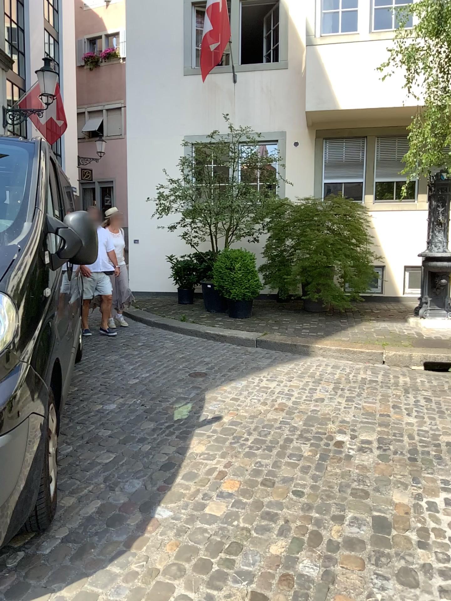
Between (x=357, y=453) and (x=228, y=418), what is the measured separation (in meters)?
1.00

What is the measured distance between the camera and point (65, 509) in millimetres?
2422

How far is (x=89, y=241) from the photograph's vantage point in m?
2.63

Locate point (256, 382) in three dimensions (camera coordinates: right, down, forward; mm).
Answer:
(278, 789, 4695)

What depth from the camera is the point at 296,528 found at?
230cm

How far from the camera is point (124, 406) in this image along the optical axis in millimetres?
3877

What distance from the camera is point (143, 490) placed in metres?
2.61

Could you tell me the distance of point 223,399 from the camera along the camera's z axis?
4.14 metres

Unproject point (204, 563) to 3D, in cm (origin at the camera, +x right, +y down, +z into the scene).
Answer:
(-9, 108, 203)

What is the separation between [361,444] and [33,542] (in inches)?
80.3

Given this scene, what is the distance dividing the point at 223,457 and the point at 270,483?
40 centimetres

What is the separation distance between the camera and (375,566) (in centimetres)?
204

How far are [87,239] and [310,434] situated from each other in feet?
6.41

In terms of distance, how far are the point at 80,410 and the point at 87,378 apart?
2.84 ft

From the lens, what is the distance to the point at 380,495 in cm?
260

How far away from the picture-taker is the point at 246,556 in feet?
6.84

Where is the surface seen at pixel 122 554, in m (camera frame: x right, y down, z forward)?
(-0.44, 1.07, 2.09)
